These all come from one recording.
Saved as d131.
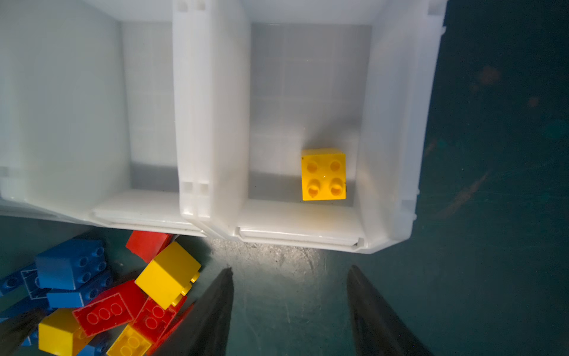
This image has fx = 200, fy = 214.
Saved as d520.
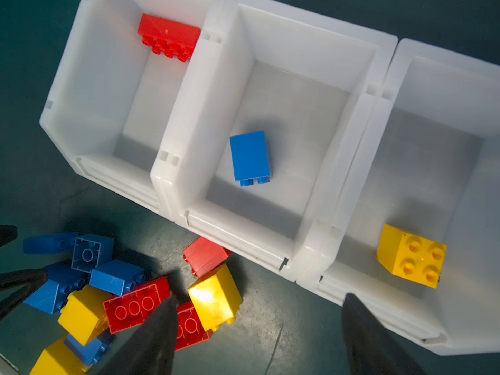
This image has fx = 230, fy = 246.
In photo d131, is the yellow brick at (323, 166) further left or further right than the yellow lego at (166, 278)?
Right.

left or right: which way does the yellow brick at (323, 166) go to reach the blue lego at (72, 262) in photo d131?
Left.

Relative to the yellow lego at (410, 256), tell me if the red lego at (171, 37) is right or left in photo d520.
Left.

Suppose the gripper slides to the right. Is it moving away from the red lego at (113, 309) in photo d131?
Yes.

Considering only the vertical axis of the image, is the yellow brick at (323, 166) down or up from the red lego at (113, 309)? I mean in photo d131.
Up.

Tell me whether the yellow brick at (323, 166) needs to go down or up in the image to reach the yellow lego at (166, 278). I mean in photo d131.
Down.

